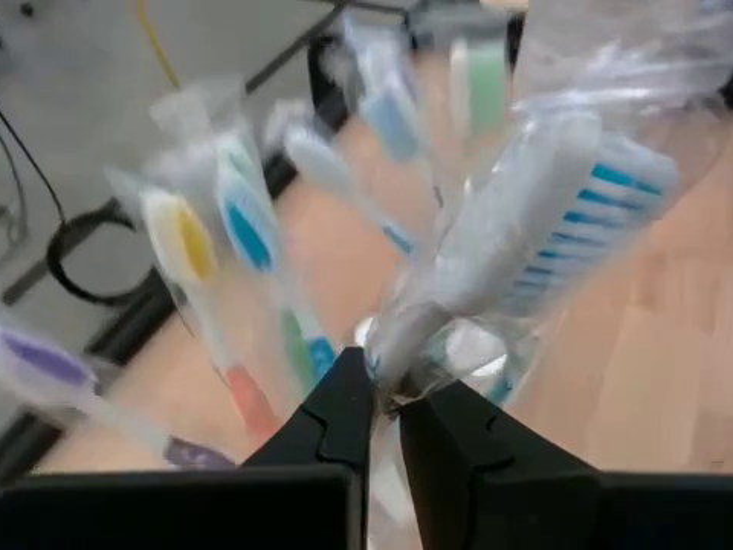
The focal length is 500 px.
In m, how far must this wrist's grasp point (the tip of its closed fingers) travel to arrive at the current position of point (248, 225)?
0.058

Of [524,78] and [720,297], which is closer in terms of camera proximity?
[720,297]

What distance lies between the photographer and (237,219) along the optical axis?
0.137 metres

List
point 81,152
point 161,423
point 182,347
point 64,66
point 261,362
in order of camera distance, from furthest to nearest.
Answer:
point 64,66
point 81,152
point 182,347
point 161,423
point 261,362

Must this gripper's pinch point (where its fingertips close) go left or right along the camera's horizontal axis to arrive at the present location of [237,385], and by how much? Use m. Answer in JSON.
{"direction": "left", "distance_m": 0.049}

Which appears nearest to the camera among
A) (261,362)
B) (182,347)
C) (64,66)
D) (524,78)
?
(261,362)

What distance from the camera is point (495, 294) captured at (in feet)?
0.307

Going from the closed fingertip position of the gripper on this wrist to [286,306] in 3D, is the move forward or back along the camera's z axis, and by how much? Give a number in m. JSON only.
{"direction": "forward", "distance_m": 0.050}

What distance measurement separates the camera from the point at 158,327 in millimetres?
312

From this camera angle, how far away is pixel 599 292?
12.43 inches

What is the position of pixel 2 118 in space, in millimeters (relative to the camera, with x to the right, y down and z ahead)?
(-1585, -682, 2043)

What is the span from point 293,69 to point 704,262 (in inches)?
81.64

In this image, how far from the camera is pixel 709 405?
269mm

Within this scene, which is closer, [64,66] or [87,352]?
[87,352]

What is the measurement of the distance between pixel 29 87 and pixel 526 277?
2.788 m

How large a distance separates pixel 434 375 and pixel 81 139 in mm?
2240

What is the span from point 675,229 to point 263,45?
2.295m

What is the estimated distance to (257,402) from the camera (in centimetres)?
17.5

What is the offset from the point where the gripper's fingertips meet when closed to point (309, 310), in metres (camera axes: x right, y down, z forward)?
(-0.023, -0.008, 0.055)

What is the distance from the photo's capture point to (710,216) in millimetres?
350

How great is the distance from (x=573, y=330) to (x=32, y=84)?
2.723 meters

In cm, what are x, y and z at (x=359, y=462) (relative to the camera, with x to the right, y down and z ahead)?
(-0.1, 2.3, 6.0)

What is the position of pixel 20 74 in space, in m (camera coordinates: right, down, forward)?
(-1.680, -0.976, 2.288)

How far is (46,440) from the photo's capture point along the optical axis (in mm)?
263

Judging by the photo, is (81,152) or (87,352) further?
(81,152)

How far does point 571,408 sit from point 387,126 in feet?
0.628

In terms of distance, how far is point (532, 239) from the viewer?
0.302 feet
